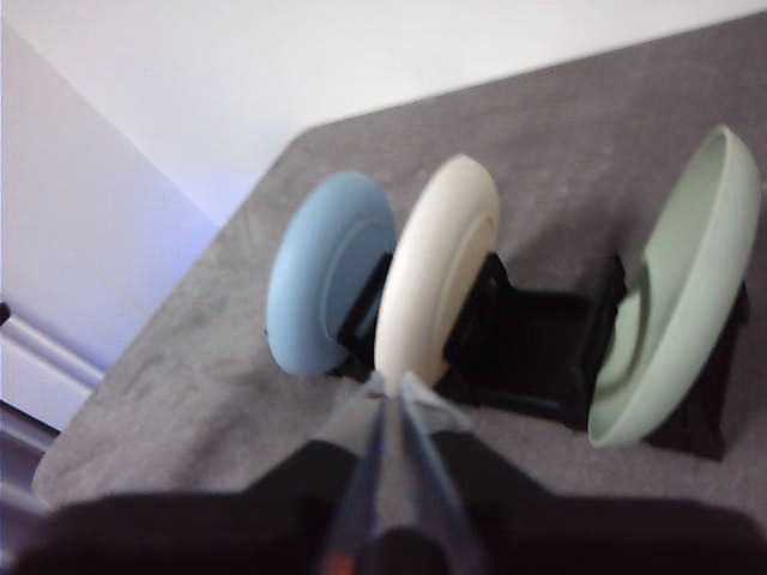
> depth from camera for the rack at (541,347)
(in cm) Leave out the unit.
46
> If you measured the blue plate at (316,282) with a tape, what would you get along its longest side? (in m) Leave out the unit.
0.19
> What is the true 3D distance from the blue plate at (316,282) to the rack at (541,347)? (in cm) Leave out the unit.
20
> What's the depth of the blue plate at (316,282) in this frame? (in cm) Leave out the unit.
45
